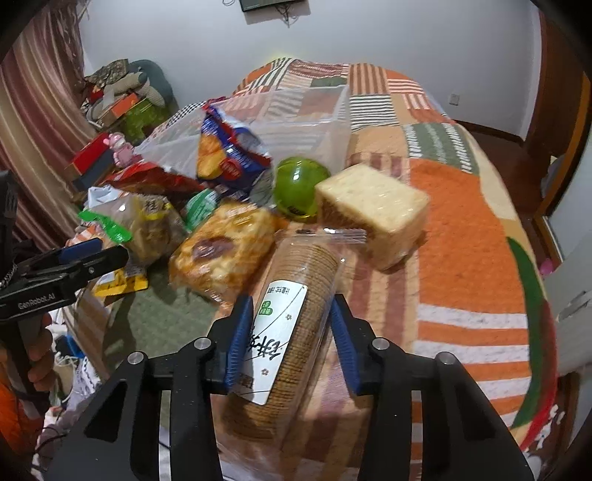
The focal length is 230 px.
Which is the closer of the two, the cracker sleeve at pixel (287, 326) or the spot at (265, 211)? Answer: The cracker sleeve at pixel (287, 326).
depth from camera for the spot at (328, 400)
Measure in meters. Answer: 0.098 meters.
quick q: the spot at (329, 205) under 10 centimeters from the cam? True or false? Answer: False.
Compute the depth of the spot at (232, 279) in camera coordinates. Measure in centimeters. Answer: 13.5 centimeters.
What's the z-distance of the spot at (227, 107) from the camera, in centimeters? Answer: 31.3 centimeters.
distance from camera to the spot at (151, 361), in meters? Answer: 0.068 meters.
